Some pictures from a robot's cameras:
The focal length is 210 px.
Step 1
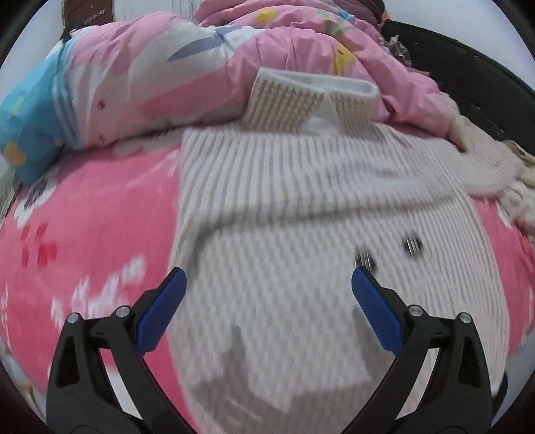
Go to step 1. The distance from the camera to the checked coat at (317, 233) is 8.1 in.
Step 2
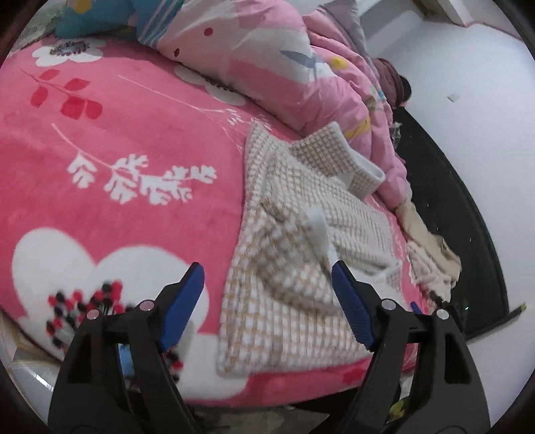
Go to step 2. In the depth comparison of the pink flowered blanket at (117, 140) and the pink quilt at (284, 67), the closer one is the pink flowered blanket.
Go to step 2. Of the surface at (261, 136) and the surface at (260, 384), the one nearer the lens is the surface at (260, 384).
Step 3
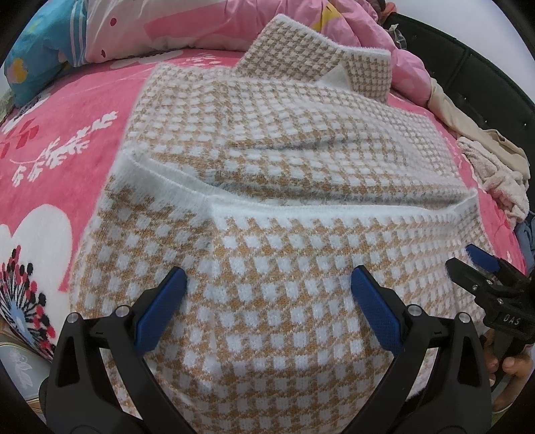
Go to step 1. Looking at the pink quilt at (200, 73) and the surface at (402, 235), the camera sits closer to the surface at (402, 235).
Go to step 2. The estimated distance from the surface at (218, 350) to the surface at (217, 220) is 5.7 in.
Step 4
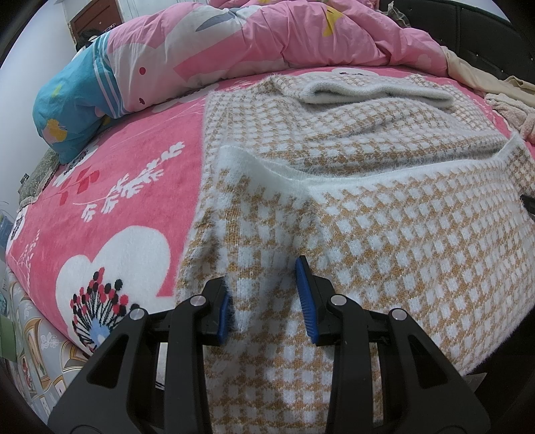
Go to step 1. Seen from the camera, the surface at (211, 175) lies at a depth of 10.2 in.
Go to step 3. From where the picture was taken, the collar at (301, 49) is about 8.3 in away.
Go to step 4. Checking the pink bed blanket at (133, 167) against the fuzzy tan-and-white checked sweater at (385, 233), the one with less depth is the fuzzy tan-and-white checked sweater.
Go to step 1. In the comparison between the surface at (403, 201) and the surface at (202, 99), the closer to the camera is the surface at (403, 201).
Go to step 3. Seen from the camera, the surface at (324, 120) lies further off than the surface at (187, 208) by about 1.5 in.
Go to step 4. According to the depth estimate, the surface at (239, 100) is 8.7 in from the camera.
